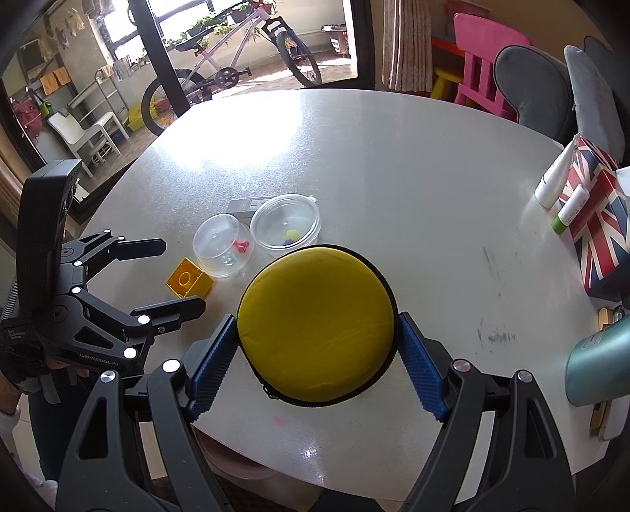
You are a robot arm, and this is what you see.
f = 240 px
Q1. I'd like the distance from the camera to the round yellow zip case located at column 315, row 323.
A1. about 10.0 centimeters

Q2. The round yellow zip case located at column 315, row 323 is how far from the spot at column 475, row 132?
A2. about 36.1 centimeters

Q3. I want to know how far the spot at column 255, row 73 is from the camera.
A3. about 190.6 centimeters

